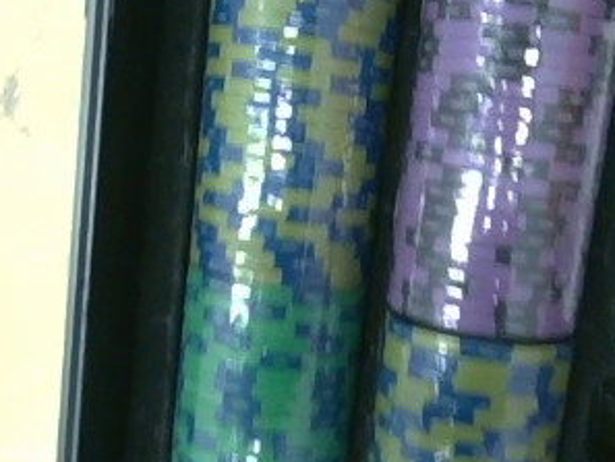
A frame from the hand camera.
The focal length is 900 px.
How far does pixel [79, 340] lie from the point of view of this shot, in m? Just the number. 0.192
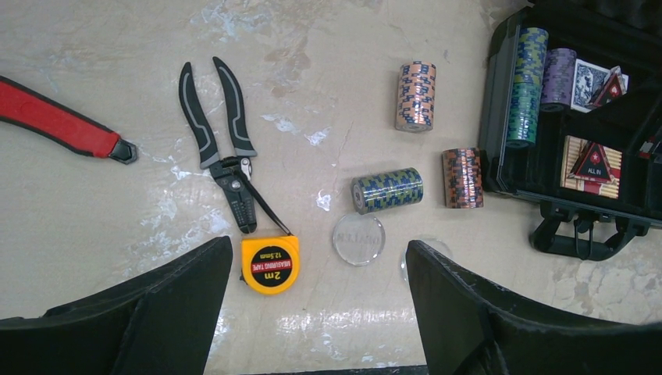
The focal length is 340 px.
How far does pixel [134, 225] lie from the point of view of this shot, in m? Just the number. 0.318
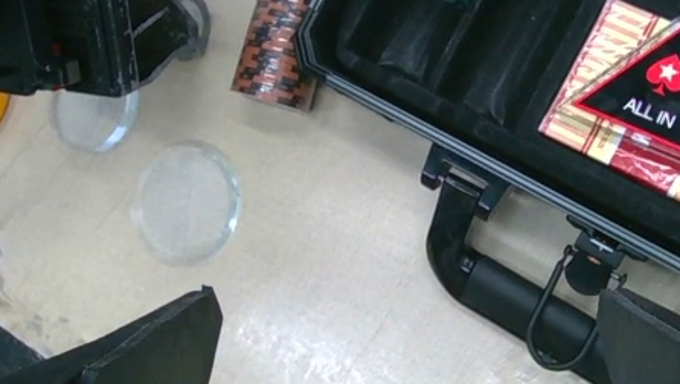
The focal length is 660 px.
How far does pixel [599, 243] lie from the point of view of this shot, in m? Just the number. 0.242
